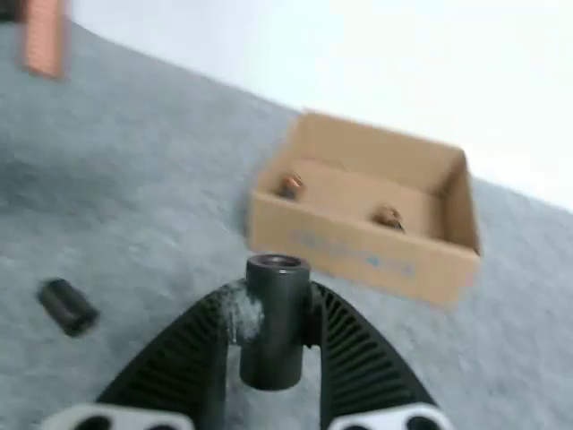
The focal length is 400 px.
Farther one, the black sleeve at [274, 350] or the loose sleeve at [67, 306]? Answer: The loose sleeve
